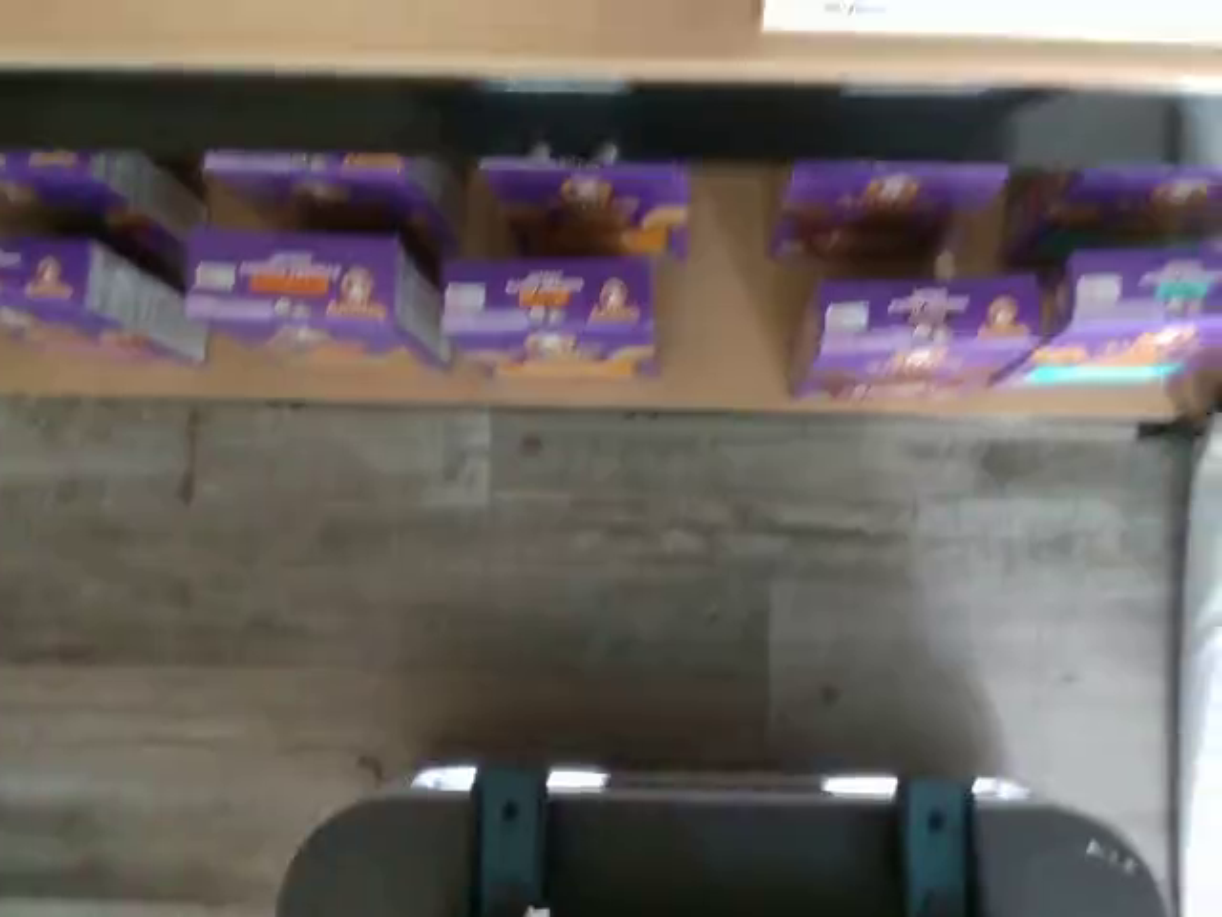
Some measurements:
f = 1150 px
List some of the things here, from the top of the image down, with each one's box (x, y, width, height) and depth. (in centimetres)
1. purple cardboard box: [0, 151, 206, 134]; 82.2 cm
2. purple cardboard box: [204, 151, 258, 107]; 79.5 cm
3. purple cardboard box: [479, 159, 212, 99]; 81.2 cm
4. purple cardboard box: [773, 160, 235, 100]; 78.8 cm
5. purple cardboard box: [1006, 166, 216, 101]; 78.4 cm
6. purple cardboard box: [187, 229, 262, 136]; 74.8 cm
7. purple cardboard box: [0, 237, 208, 126]; 76.2 cm
8. purple cardboard box: [1008, 246, 214, 140]; 72.2 cm
9. purple cardboard box: [443, 258, 212, 120]; 73.9 cm
10. purple cardboard box: [794, 275, 250, 124]; 72.5 cm

